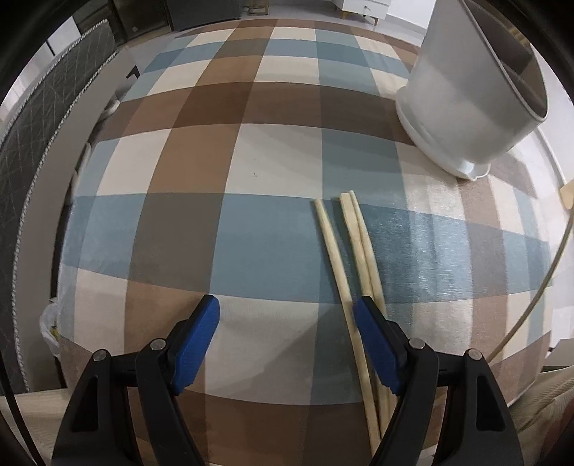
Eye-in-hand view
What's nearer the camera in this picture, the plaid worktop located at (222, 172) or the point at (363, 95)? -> Looking at the plaid worktop located at (222, 172) and the point at (363, 95), what sits nearer the lens is the plaid worktop located at (222, 172).
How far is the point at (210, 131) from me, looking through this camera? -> Along the camera's viewing axis, the point at (210, 131) is 15.1cm out.
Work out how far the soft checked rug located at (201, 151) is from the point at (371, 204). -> The soft checked rug located at (201, 151) and the point at (371, 204) sit about 12.7cm from each other.
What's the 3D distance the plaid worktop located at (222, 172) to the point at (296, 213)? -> The direct distance between the plaid worktop located at (222, 172) and the point at (296, 213) works out to 5.8cm.
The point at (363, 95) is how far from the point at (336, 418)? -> The Euclidean distance from the point at (336, 418) to the point at (363, 95) measures 26.3cm.
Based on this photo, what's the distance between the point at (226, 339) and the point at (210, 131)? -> Between the point at (226, 339) and the point at (210, 131), the distance is 15.0cm.
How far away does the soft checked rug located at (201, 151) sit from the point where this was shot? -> In camera coordinates, the soft checked rug located at (201, 151) has a depth of 14.5cm.
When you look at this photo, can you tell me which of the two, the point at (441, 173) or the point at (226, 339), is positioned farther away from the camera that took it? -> Of the point at (441, 173) and the point at (226, 339), the camera is farther from the point at (441, 173).
